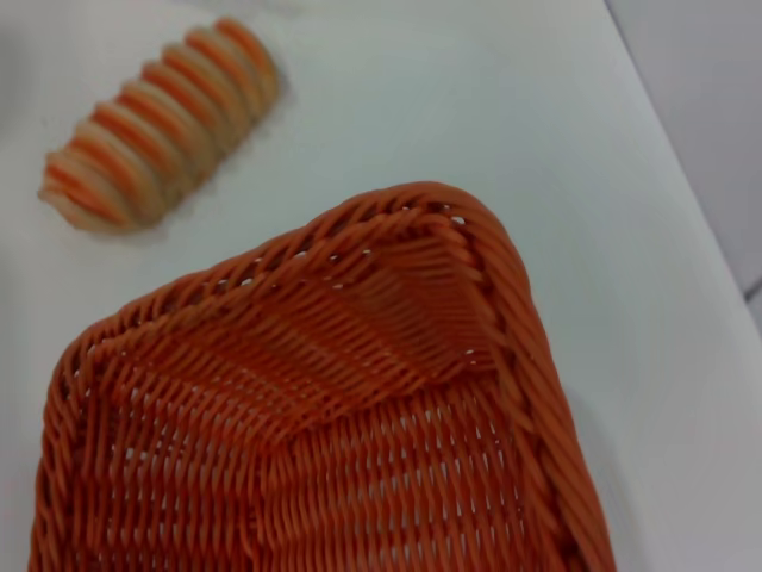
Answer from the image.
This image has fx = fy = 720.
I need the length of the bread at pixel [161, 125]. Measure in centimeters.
13.8

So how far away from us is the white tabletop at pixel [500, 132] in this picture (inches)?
16.5

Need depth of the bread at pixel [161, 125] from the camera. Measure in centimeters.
36.6

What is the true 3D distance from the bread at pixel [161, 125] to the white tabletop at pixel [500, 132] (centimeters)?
18.8

